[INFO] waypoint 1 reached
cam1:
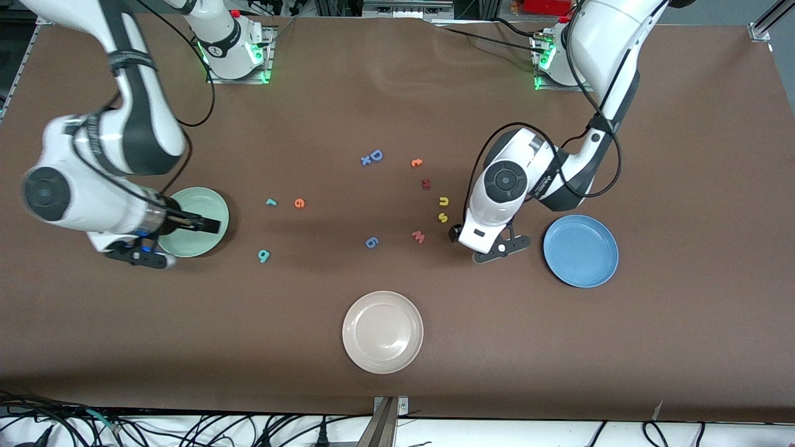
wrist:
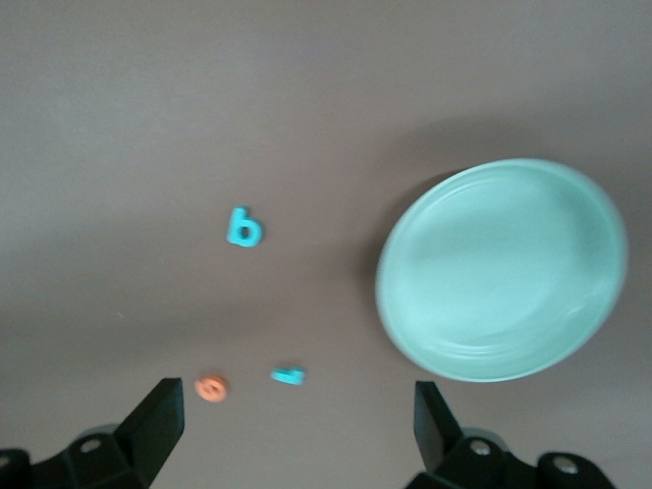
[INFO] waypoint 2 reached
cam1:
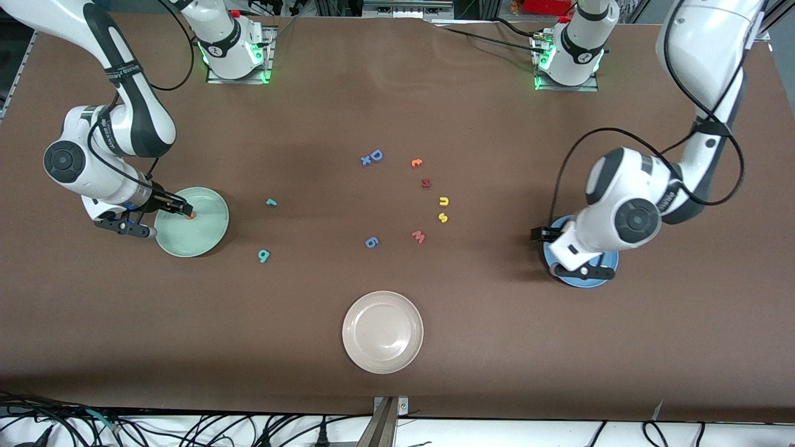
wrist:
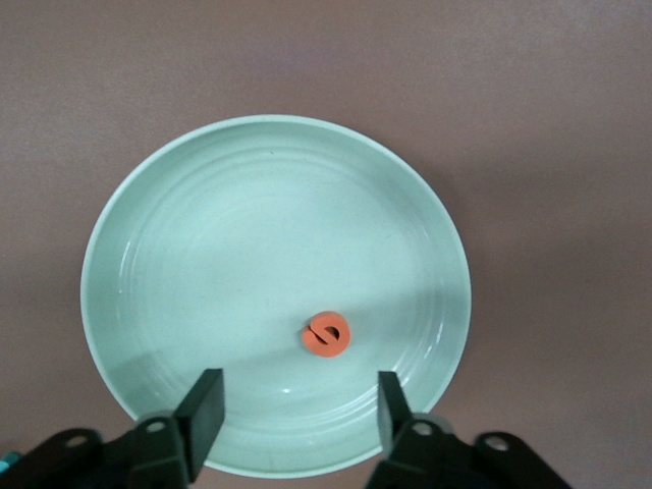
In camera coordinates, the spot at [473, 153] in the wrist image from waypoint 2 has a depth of 21cm.
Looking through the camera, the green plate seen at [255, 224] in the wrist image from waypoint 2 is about 21cm away.
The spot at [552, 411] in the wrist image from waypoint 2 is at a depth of 25cm.
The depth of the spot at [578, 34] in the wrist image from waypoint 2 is 20cm.
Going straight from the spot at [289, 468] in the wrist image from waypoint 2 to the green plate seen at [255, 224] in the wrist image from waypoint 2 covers 14cm.
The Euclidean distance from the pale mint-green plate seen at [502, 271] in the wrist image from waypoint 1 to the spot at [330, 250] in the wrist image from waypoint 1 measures 15cm.
